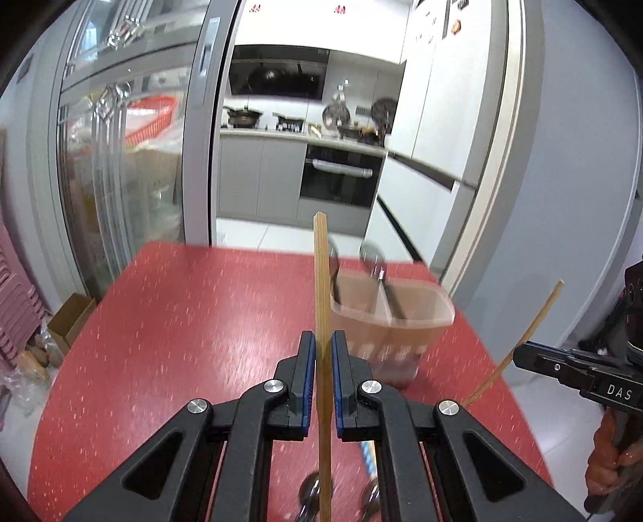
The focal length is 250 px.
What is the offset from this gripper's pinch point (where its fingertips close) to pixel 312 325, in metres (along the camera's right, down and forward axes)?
(-0.018, 0.050, 0.274)

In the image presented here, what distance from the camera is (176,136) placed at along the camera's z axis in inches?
22.48

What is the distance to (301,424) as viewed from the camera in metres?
0.07

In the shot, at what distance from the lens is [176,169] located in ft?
2.03

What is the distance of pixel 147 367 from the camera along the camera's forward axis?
265 mm

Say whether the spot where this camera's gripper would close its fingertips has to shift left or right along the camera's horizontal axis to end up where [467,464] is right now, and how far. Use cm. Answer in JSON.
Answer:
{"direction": "right", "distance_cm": 3.6}

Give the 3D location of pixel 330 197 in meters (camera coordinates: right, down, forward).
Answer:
(0.052, -0.620, 1.929)

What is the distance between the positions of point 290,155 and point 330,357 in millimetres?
1907

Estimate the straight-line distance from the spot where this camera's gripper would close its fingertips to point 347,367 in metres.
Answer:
0.04

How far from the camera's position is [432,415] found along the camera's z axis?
65 mm

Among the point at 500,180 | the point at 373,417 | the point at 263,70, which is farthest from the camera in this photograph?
the point at 263,70

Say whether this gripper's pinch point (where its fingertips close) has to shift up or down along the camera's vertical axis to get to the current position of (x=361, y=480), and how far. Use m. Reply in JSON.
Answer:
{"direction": "down", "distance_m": 0.194}

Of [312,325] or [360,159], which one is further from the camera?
[360,159]

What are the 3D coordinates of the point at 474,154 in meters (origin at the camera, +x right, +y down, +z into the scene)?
(0.393, -0.314, 0.506)

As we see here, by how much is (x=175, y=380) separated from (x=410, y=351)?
30.7cm

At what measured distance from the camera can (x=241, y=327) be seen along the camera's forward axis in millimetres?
371

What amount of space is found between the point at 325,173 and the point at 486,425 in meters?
1.87

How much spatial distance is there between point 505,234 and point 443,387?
15.09 inches

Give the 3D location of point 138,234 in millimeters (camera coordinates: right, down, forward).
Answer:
(-572, -124, 600)

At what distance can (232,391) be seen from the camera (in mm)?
276

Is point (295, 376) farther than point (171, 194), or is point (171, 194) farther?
point (171, 194)

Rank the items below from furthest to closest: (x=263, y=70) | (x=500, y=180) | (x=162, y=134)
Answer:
(x=263, y=70)
(x=162, y=134)
(x=500, y=180)

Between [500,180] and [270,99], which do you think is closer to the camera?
[500,180]

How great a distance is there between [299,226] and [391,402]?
2.06 meters

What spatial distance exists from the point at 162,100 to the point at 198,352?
74.2 centimetres

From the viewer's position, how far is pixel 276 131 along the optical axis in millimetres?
1661

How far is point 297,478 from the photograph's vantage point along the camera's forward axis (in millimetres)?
197
